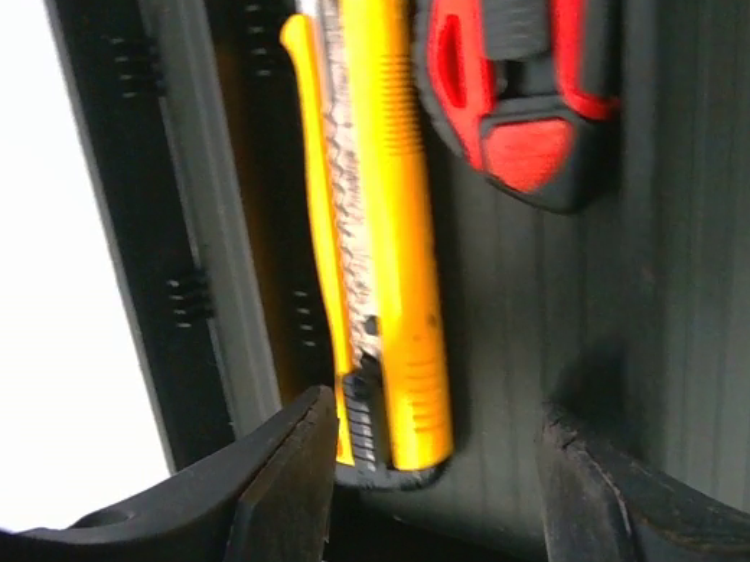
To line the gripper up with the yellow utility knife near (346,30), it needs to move 0.7 inches to the left.
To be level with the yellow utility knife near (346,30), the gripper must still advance 2.0 inches.
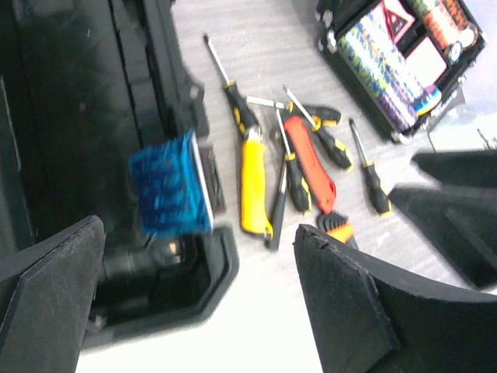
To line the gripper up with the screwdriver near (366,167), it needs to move 9.9 inches to the right.
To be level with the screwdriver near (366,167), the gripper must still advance 10.6 inches.
